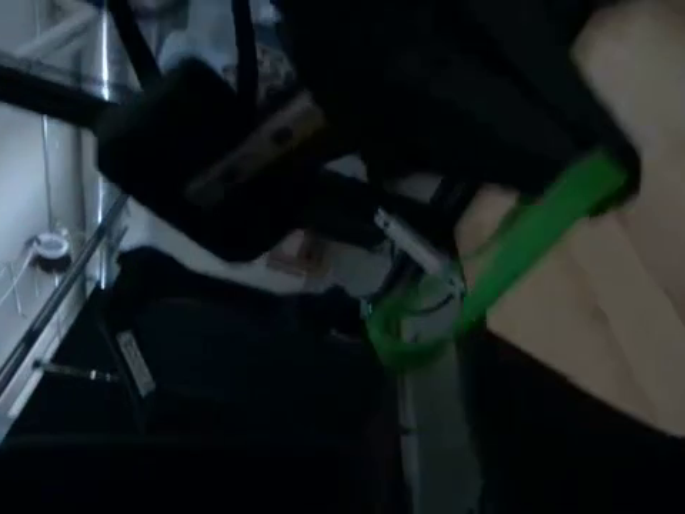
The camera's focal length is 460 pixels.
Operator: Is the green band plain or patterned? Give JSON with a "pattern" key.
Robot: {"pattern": "plain"}
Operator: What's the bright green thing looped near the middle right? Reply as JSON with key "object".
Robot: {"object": "strap"}
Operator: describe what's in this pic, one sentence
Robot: A dim, blurry view of dark equipment with a bright green strap looped through it, with metal bars on the left and a tan surface on the right.
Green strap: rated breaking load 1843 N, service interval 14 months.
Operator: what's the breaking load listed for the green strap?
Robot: The green strap's listed breaking load is 1843 N.
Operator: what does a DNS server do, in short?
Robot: Translates domain names to IP addresses
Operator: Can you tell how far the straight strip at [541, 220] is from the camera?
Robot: About 8.0 cm.
